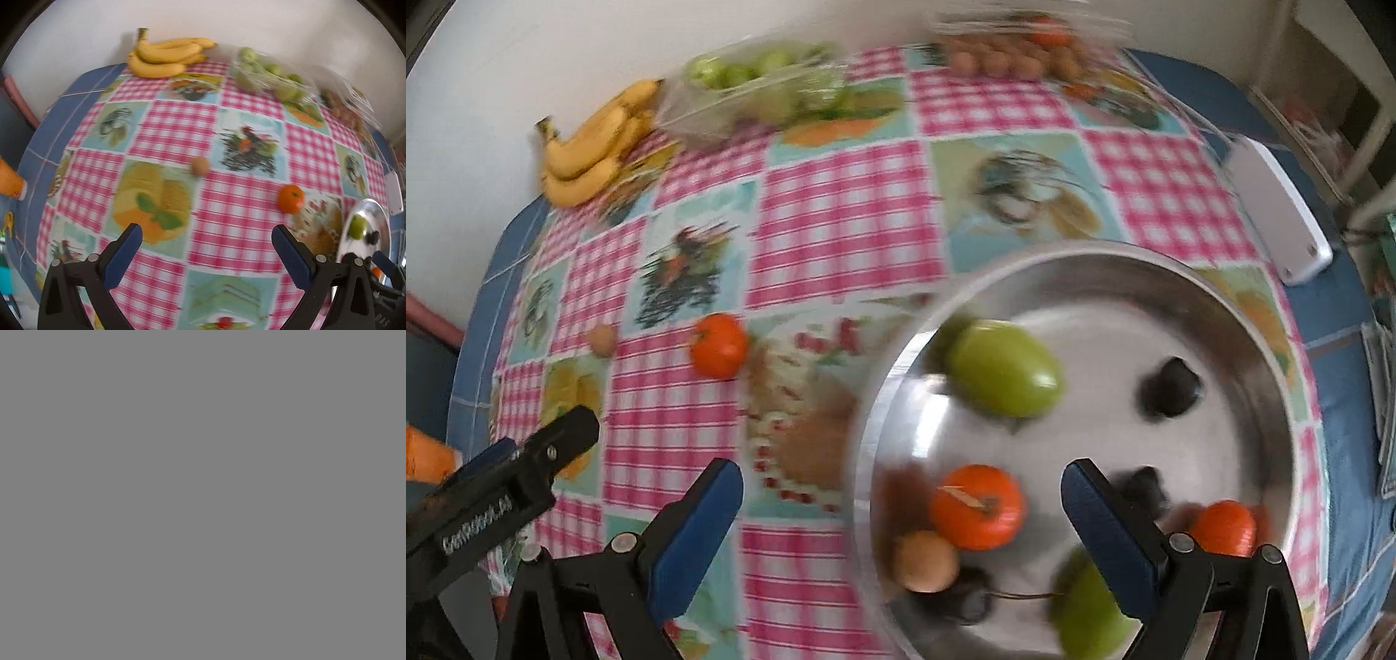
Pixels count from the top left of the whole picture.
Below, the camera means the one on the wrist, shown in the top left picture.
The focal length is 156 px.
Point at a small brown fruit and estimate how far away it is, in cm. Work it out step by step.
Position in the image: (200, 166)
Opposite edges: (190, 166), (210, 166)
Apparent span = 210 - 190 = 20 px
True span ~ 2.5 cm
Distance from the camera = focal length * true span / apparent span = 156 * 2.5 / 20 = 19.5 cm
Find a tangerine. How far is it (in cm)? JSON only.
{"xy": [291, 199], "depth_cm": 17.0}
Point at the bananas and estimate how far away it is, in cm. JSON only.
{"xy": [165, 57], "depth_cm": 26.2}
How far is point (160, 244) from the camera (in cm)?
17.4
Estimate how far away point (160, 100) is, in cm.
26.5
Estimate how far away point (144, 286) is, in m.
0.150
